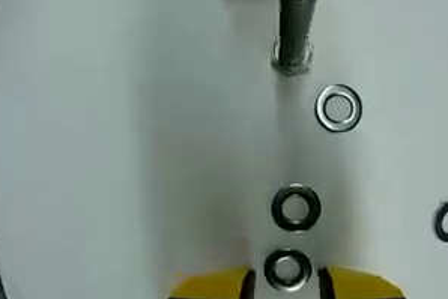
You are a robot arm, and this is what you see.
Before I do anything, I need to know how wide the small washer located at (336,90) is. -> about 19 mm
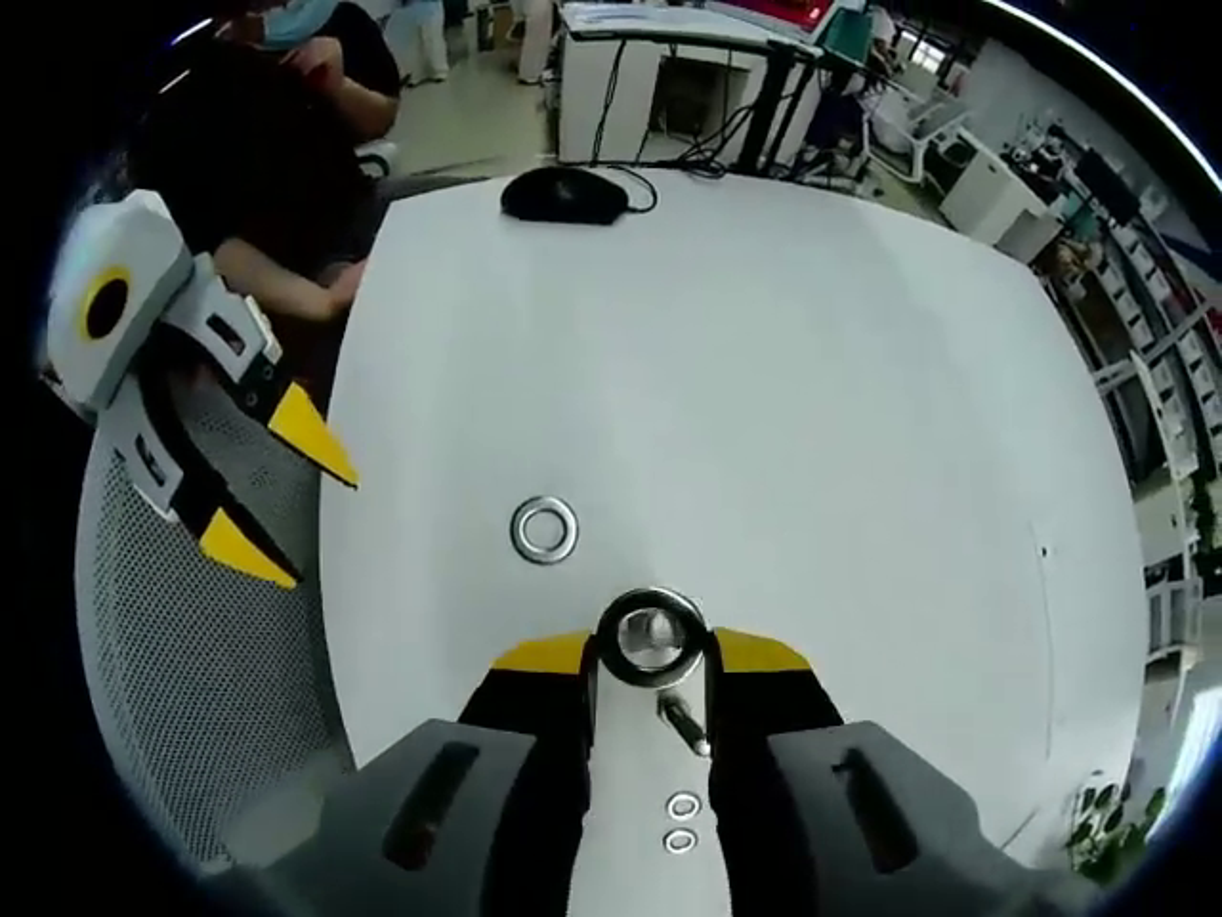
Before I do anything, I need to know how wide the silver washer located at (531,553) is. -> about 36 mm
